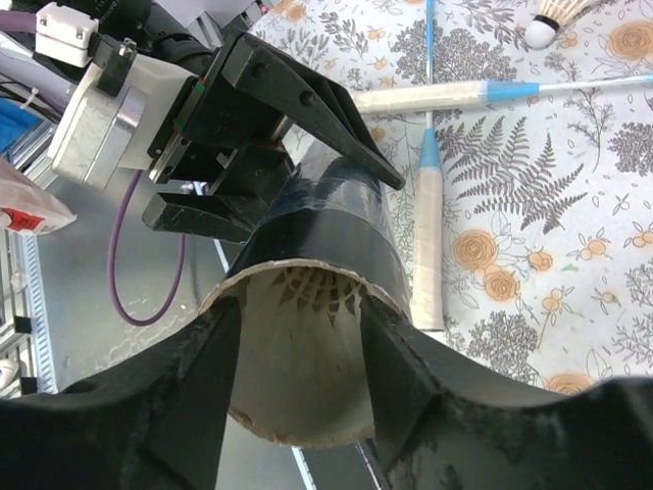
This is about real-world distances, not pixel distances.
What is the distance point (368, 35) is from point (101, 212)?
482 mm

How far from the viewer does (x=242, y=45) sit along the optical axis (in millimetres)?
201

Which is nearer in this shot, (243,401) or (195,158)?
(243,401)

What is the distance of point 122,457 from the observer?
53 mm

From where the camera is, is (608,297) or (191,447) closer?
(191,447)

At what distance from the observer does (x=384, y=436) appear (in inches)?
4.34

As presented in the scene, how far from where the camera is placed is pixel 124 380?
7.6 cm

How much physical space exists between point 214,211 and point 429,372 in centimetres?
19.8

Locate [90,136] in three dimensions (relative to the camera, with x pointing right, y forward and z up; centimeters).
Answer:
(-9.7, 17.5, 4.4)

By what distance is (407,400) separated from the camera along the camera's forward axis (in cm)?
8.6

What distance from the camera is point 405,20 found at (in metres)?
0.532

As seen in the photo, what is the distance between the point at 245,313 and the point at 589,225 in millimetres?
349

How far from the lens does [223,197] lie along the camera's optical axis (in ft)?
0.915

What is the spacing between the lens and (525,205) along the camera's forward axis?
0.416m

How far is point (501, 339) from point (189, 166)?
0.300m

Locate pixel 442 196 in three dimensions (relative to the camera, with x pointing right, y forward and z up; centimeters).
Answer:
(11.3, 44.0, 4.7)

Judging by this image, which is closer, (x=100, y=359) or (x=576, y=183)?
(x=576, y=183)

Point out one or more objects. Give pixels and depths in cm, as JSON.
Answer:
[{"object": "white tablecloth", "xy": [579, 204], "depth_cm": 39.8}]
